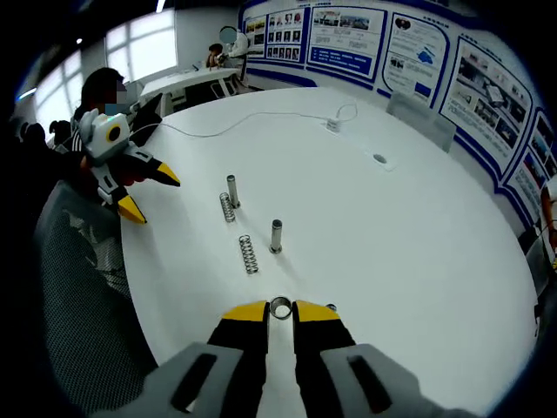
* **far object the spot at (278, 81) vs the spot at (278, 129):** The spot at (278, 81).
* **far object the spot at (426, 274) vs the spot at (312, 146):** The spot at (312, 146).
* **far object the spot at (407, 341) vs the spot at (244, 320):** The spot at (407, 341).
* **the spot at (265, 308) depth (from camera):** 90 millimeters.
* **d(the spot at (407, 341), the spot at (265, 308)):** 233 millimeters.
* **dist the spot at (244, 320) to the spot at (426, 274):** 306 millimeters.
